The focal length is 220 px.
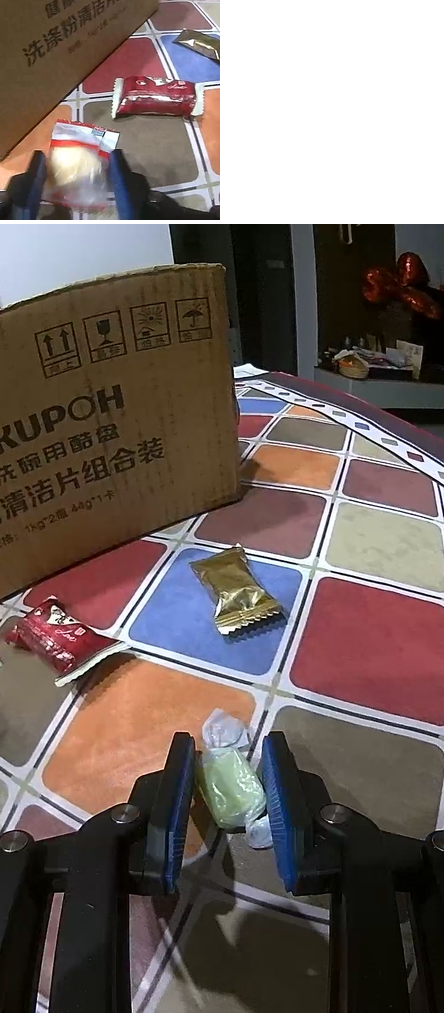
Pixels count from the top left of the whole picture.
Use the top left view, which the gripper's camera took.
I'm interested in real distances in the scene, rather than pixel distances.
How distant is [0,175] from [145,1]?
19.7 centimetres

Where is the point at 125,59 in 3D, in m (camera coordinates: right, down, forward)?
(0.014, -0.043, 0.185)

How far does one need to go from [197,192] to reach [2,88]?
0.122 metres

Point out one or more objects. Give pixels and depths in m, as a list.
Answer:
- red wrapped snack [157,101]: 0.137 m
- gold wrapped snack [203,45]: 0.177 m
- cardboard box [15,1]: 0.086 m

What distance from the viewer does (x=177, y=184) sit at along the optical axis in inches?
4.64

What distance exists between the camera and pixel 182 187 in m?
0.116

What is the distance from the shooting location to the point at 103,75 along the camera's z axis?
0.176 metres

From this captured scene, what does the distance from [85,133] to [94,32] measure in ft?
0.236

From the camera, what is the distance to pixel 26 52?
0.355 ft

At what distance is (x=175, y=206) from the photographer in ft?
0.254

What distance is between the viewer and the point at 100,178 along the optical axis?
118 millimetres

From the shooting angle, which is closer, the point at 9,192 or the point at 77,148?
the point at 9,192

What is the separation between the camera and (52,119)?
0.152 metres

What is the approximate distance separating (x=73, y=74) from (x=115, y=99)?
0.035 m

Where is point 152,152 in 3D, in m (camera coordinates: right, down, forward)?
(0.027, 0.026, 0.132)

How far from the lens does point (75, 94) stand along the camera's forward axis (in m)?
0.165

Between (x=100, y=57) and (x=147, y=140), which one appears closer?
(x=147, y=140)

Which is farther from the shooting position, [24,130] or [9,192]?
[24,130]
